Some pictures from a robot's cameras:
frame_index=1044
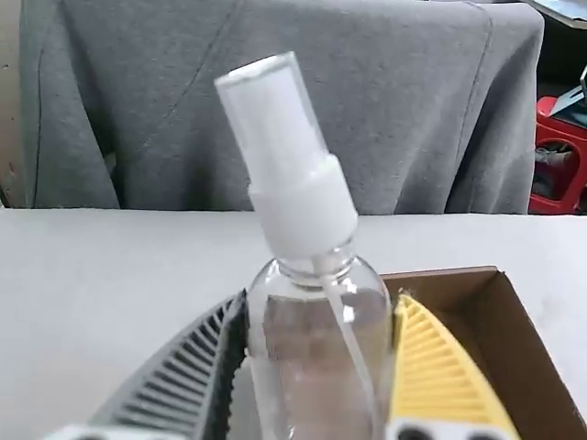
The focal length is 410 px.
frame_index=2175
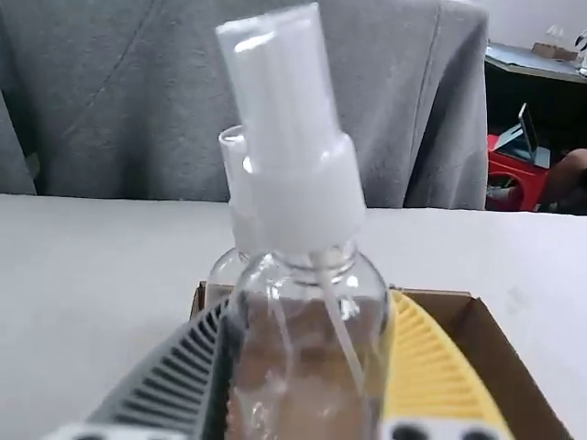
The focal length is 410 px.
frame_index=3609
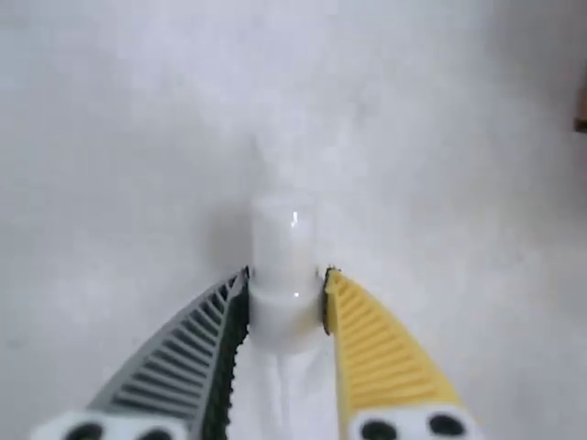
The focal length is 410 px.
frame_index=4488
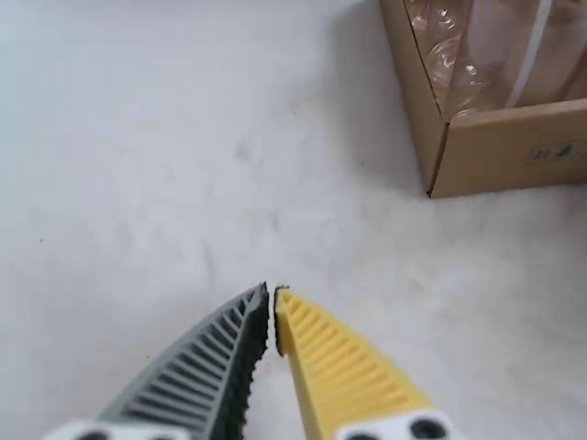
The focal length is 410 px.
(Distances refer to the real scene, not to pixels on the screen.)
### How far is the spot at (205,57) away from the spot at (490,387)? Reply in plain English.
I'd say 0.238 m.

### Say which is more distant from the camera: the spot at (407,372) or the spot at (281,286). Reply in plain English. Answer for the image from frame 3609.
The spot at (281,286) lies farther out.

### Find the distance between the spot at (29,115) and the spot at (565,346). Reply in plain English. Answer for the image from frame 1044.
That's roughly 0.530 m.

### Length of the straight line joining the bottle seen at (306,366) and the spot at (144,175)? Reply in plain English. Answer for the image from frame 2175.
Just about 0.348 m.

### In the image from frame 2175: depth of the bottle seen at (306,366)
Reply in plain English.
Depth: 0.101 m.

